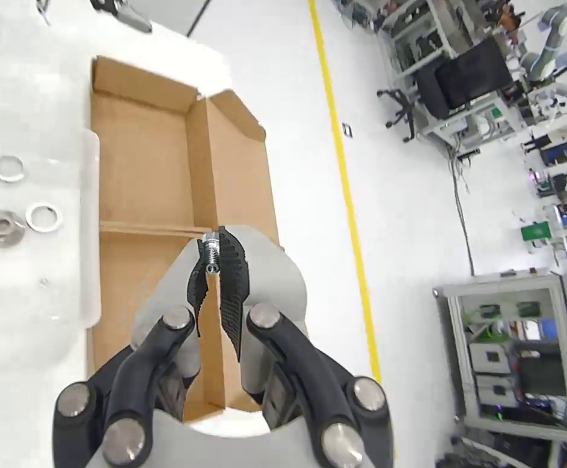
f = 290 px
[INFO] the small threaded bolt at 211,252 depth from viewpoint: 0.12 metres
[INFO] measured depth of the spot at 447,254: 3.37 metres
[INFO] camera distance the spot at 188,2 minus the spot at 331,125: -1.56 metres
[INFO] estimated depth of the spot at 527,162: 5.87 metres
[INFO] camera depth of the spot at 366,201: 2.53 metres
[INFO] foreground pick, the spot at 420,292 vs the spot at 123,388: The spot at 123,388
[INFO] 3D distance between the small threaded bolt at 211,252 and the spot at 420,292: 2.98 metres
